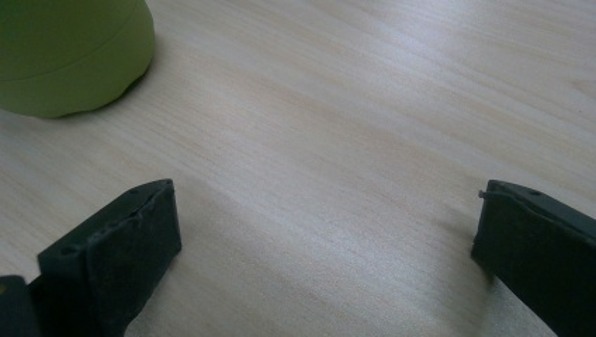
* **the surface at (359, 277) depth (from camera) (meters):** 0.09
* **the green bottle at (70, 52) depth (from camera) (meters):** 0.09
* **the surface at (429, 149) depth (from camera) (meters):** 0.11
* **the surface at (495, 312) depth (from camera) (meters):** 0.09
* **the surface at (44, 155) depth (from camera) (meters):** 0.11
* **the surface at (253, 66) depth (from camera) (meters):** 0.13
